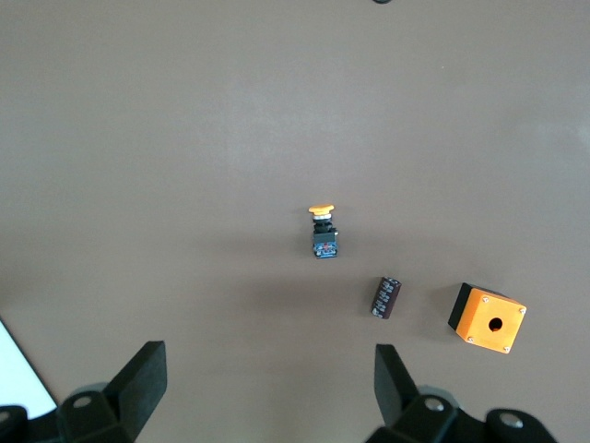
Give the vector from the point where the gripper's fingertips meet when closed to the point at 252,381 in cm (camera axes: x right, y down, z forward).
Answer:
(-6.6, 21.1, 44.3)

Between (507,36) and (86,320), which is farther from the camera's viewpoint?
(86,320)

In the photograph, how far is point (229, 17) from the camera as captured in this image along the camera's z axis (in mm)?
527

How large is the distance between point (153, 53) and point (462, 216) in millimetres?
541

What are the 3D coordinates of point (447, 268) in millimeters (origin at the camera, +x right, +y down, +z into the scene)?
(245, 74, 580)

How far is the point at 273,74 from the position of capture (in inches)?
21.18

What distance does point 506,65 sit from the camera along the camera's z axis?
1.761 feet

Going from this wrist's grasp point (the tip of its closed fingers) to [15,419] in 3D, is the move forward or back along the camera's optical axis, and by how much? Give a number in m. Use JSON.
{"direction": "back", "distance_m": 0.064}

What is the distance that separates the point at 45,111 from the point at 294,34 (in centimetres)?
40.0

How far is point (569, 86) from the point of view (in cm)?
54.1

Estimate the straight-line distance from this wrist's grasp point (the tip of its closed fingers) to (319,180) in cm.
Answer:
41.9

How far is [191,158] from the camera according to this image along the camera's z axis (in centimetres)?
55.5

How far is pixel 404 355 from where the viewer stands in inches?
23.65

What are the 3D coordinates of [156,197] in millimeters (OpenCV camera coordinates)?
(-224, -40, 564)

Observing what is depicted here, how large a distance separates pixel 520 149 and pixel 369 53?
0.279 metres

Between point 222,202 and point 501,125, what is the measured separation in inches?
17.78

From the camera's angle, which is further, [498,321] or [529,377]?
[529,377]

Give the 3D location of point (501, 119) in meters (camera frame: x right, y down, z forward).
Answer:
(0.317, -0.160, 0.548)

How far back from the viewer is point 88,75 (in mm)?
538

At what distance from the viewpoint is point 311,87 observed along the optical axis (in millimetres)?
541

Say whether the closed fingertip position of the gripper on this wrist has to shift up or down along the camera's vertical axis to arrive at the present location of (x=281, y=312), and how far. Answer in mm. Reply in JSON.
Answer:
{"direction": "down", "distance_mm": 88}

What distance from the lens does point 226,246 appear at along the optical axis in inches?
22.63

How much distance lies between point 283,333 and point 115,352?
286mm

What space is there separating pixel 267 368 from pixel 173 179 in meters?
0.349
